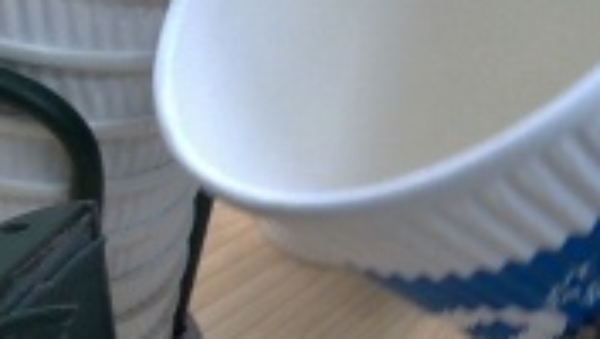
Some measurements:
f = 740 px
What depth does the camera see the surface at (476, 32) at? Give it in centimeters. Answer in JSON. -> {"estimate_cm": 13.3}
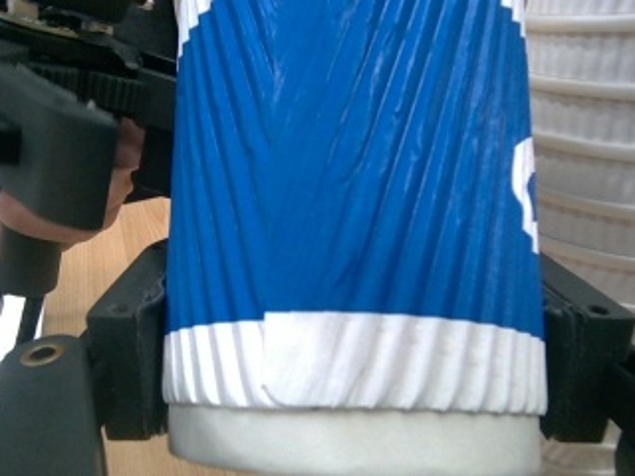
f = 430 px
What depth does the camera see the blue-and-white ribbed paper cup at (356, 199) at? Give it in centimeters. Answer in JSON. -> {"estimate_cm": 5.7}
